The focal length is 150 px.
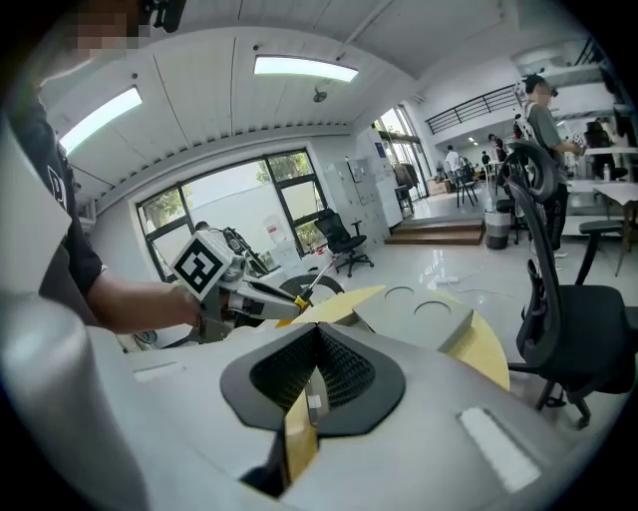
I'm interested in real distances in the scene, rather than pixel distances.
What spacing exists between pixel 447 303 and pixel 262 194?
9.901 ft

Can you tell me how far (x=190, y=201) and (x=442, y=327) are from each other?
3267 mm

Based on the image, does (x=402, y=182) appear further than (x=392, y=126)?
No

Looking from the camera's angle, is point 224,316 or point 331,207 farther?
point 331,207

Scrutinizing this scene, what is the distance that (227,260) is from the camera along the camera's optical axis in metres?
0.17

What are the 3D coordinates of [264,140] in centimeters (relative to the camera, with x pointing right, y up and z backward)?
(-97.1, 195.4, -224.8)

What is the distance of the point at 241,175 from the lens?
248.0cm

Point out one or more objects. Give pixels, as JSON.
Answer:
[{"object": "screwdriver", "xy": [302, 296]}]

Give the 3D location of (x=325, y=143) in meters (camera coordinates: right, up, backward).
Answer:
(0.131, 2.310, -2.860)

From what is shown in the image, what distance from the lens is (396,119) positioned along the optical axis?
4.40 m

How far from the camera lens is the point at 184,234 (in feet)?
6.85

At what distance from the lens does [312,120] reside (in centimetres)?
242.9

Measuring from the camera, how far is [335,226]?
267.3 centimetres

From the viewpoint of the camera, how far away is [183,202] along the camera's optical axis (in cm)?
201.4

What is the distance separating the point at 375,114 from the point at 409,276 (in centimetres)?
323.7

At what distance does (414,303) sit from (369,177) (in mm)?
3085

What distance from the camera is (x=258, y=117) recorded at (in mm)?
1826

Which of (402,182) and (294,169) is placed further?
(402,182)
